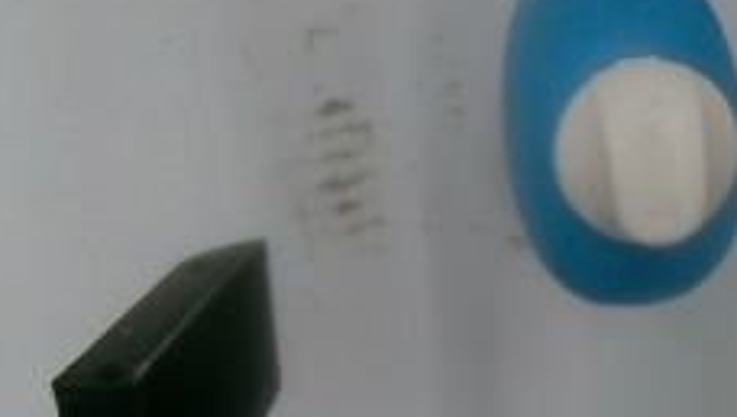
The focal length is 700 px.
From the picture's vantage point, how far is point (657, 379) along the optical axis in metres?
0.303

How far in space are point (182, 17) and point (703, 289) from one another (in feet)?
0.873

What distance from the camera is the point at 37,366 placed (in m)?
0.374

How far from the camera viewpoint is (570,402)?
1.025ft

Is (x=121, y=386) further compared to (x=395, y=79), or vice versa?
(x=395, y=79)

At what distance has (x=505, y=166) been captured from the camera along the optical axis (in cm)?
31.2

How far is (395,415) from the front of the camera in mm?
332

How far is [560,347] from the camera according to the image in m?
0.312

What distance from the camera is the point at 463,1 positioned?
31.1cm

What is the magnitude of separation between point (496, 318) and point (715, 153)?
0.213m

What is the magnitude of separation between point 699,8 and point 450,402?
8.92 inches

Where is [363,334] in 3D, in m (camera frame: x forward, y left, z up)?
(0.333, 0.002, -0.060)

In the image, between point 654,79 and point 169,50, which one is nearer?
point 654,79

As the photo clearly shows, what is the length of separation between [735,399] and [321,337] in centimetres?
19.4

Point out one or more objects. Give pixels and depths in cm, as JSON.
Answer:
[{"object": "bottle", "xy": [628, 218], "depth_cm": 11.5}]

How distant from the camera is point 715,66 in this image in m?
0.135

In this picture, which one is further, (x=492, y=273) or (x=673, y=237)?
(x=492, y=273)

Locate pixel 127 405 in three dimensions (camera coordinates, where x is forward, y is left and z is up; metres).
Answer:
(0.070, 0.023, -0.019)
